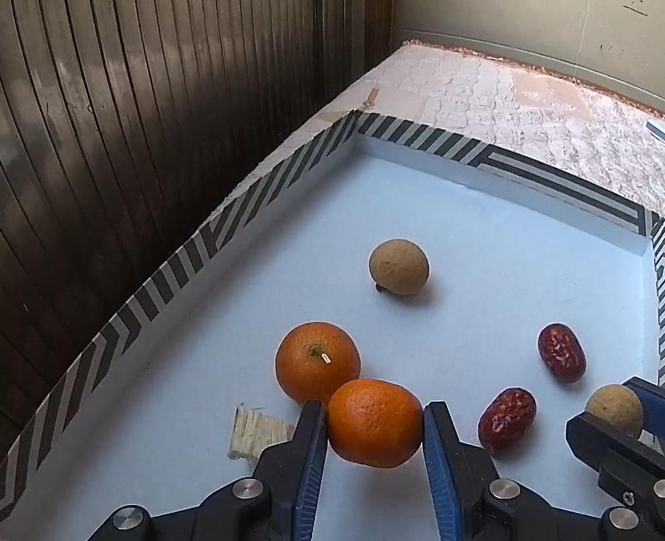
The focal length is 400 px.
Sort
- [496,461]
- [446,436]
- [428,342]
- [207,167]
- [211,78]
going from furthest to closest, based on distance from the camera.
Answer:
[207,167], [211,78], [428,342], [496,461], [446,436]

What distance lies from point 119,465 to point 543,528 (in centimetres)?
15.9

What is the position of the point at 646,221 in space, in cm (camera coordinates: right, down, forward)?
(19.7, -3.8, 19.9)

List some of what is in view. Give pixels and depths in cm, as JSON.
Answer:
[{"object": "tray", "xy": [169, 278], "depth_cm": 17.2}]

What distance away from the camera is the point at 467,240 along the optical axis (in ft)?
0.733

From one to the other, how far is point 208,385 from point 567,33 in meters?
0.819

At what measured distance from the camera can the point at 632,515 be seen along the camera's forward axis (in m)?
0.053

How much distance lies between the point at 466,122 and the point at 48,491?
1.326 ft

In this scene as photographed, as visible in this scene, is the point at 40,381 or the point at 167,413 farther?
the point at 40,381

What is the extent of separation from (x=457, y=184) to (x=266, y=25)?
34.5 cm

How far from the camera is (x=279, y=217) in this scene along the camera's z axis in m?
0.235

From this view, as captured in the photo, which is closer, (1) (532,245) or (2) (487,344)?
(2) (487,344)

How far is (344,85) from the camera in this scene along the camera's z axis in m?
0.697

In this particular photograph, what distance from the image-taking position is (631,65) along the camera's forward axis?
549mm

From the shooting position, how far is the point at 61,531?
0.379 feet

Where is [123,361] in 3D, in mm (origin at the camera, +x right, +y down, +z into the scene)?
(-93, 37, 157)

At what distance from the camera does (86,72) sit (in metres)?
0.232

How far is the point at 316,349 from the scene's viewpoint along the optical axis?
14.0 cm
